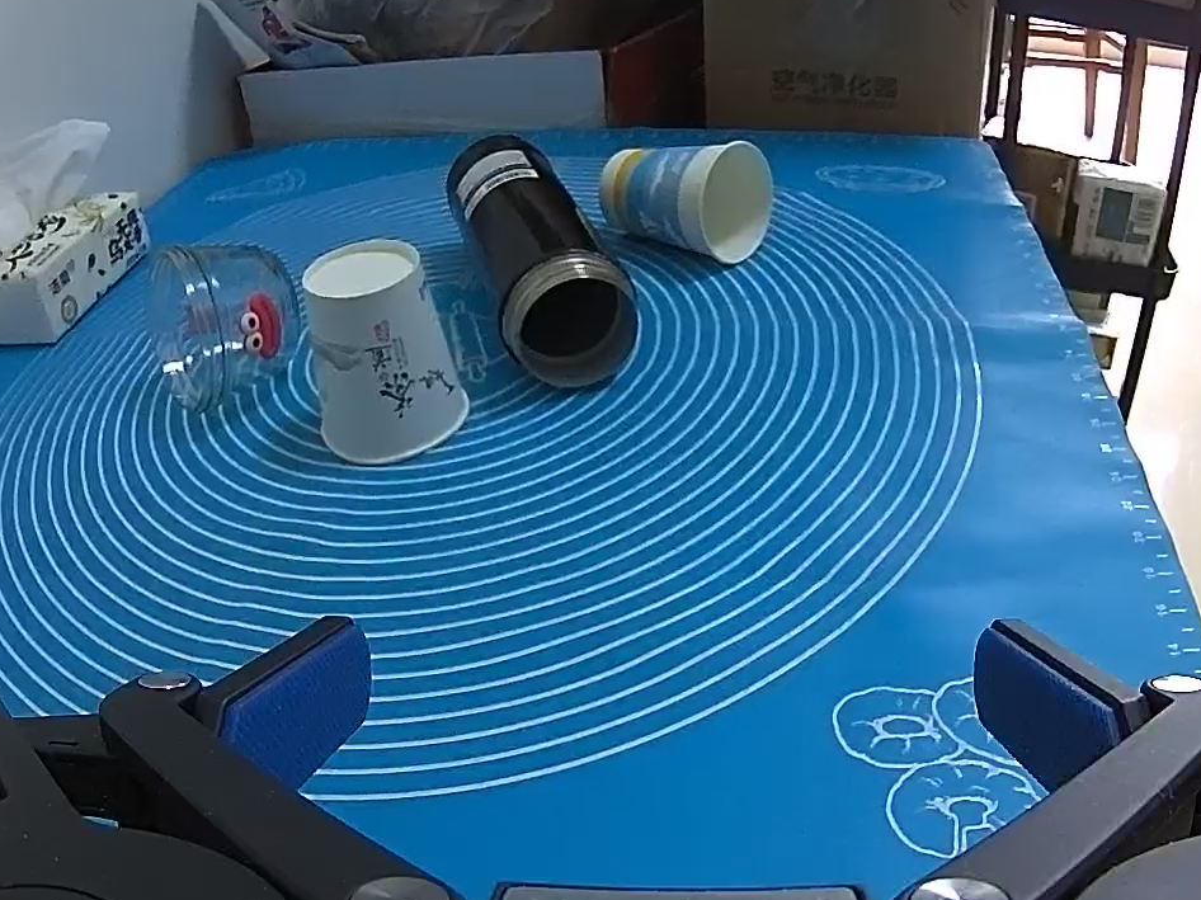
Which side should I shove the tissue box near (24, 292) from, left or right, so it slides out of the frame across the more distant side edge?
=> left
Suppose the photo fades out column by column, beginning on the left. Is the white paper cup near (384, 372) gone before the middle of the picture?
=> yes
